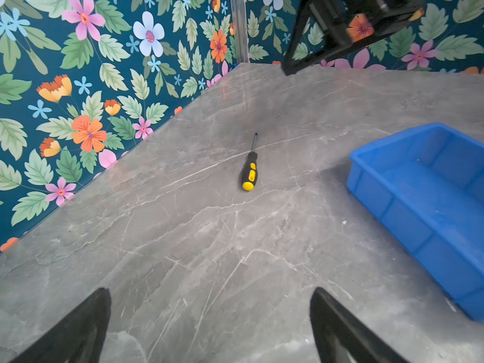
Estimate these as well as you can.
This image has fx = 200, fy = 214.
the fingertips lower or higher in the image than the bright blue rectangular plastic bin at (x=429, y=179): lower
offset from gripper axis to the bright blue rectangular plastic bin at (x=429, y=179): right: 31 centimeters, then down: 4 centimeters
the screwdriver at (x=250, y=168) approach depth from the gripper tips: 28 centimeters
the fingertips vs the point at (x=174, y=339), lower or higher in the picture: higher
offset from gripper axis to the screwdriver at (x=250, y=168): right: 7 centimeters, then down: 6 centimeters
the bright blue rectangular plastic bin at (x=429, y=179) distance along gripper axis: 20 centimeters
